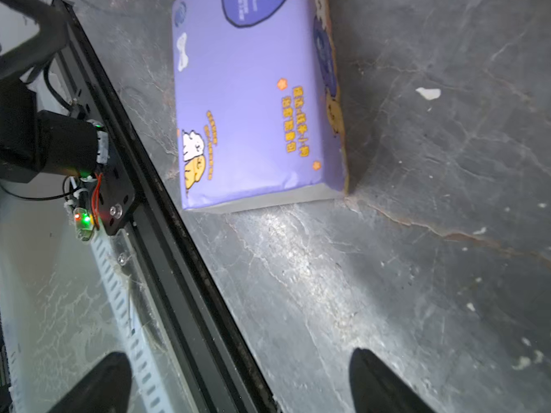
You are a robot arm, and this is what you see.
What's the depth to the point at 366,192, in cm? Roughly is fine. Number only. 17
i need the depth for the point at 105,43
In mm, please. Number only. 333
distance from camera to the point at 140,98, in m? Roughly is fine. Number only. 0.29
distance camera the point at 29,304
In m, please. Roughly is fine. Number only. 0.41
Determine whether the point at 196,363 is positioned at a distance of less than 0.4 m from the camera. Yes.
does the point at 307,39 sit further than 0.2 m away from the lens No.
